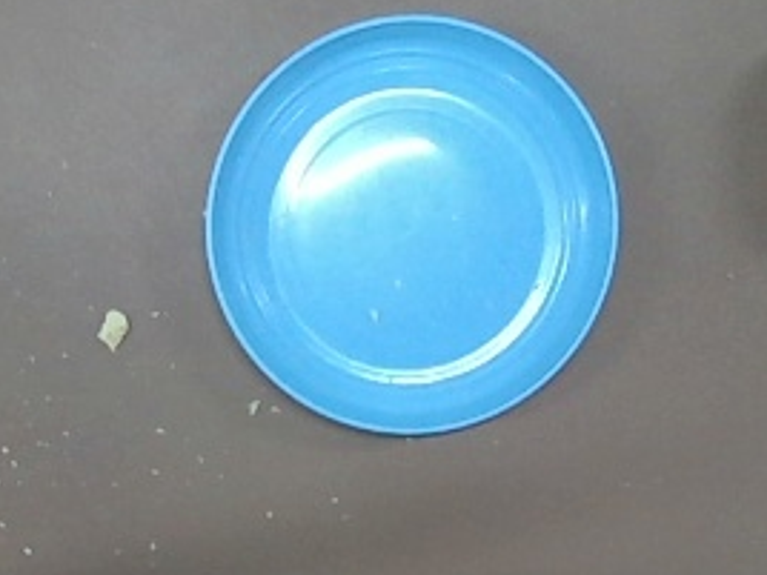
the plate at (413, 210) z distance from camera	54.4cm
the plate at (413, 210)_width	19.8cm
